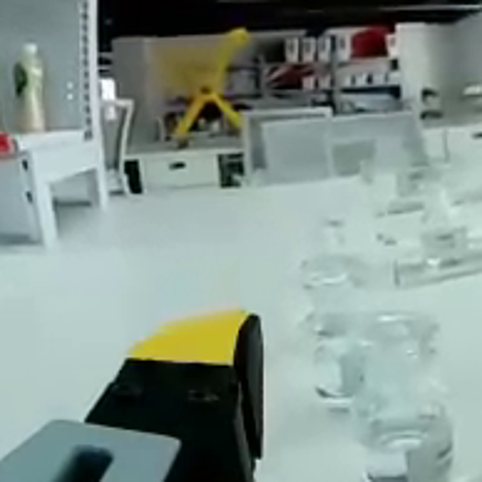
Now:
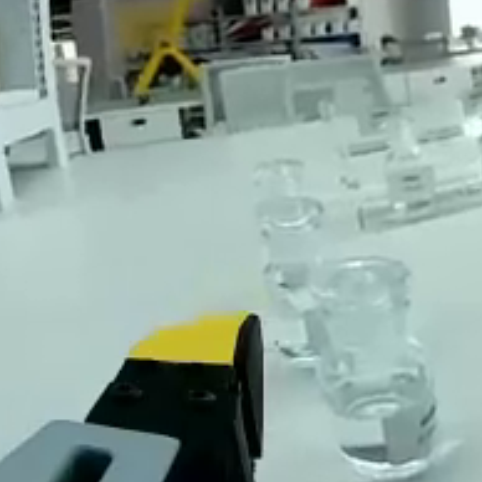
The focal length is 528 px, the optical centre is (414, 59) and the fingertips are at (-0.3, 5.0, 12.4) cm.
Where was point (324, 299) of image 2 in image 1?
[359, 347]
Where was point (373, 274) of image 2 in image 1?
[406, 327]
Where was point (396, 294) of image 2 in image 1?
[424, 343]
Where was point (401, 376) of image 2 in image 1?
[425, 416]
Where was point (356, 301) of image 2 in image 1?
[388, 349]
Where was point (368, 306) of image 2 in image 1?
[400, 354]
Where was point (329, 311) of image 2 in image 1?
[363, 358]
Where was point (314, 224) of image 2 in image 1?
[353, 281]
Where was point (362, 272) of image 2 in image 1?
[395, 325]
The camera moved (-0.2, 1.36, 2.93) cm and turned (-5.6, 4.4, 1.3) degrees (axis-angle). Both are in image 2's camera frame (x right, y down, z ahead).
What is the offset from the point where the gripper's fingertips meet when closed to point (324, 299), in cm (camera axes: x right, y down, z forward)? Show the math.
Same point in image 1: (359, 347)
Lens distortion: too large to triangulate
Depth: about 17.5 cm
Right of the camera: about -3.3 cm
Down from the camera: about 8.7 cm
From the fingertips = (right, down, depth) - fingertips = (-3.3, 8.7, 17.5) - (-0.3, 5.0, 12.4) = (-3.0, 3.7, 5.1) cm
If I closed now, would that point be between the fingertips? no
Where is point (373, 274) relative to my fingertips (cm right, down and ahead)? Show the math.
Same point in image 1: (406, 327)
Lens distortion: too large to triangulate
Depth: about 18.2 cm
Right of the camera: about -1.5 cm
Down from the camera: about 7.9 cm
From the fingertips = (right, down, depth) - fingertips = (-1.5, 7.9, 18.2) - (-0.3, 5.0, 12.4) = (-1.2, 2.9, 5.8) cm
If I closed now, would that point be between the fingertips? no
